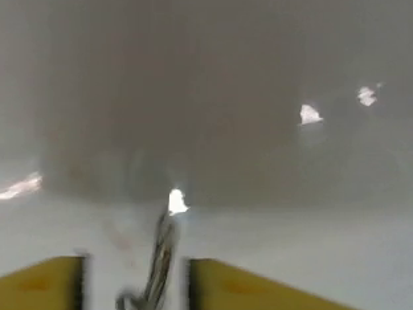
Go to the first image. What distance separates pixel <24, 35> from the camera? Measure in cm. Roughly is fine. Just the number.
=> 9
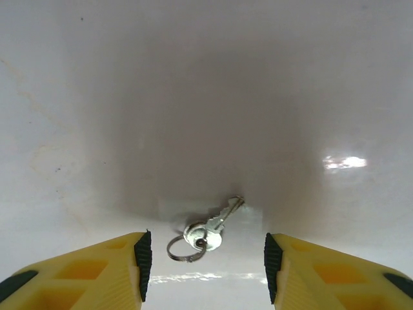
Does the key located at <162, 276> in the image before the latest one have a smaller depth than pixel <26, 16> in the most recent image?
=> no
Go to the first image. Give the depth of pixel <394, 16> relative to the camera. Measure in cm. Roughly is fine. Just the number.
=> 9
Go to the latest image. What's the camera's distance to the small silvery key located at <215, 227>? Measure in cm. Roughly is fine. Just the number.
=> 10
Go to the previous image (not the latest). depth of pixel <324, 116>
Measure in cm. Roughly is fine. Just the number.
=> 10
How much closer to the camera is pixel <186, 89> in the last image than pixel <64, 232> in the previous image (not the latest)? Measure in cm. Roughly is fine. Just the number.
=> 3
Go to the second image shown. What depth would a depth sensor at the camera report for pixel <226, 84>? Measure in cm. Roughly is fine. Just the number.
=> 8
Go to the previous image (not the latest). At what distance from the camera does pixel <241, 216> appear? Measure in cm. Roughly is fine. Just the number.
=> 11
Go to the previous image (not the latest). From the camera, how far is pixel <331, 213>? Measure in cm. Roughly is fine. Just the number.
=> 11
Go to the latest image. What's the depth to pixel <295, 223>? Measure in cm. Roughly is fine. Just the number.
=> 10
